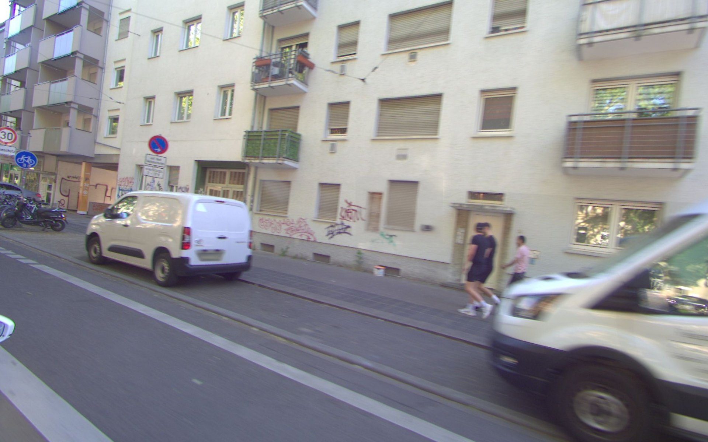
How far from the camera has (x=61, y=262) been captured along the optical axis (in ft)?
27.7

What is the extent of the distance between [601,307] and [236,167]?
1457 centimetres

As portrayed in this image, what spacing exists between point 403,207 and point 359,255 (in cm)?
204

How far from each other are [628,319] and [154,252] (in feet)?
24.5

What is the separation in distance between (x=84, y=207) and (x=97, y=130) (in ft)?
15.4

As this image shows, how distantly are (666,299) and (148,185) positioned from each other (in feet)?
66.9

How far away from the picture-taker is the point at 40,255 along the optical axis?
8.95 meters

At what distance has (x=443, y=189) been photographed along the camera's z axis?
1049cm

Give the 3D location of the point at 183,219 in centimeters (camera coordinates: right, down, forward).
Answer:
(-323, -21, 682)

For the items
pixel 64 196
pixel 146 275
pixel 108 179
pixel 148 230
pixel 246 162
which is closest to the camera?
pixel 148 230

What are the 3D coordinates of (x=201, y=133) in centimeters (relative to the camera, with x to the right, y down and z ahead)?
(-689, -419, 1629)

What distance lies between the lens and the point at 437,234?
1055cm

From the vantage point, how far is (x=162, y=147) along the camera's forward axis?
1139 centimetres

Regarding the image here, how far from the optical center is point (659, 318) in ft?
9.27

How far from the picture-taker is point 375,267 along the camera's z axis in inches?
435

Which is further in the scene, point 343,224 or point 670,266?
point 343,224

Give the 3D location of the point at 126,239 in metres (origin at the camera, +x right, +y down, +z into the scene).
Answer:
(-4.80, 0.17, 7.62)

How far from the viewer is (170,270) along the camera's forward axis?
6.78 m

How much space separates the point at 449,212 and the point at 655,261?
7.44m

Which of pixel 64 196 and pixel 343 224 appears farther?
pixel 64 196

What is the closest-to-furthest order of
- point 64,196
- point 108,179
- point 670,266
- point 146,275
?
point 670,266 < point 146,275 < point 64,196 < point 108,179

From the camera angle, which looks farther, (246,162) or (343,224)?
(246,162)

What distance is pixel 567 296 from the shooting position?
3232mm
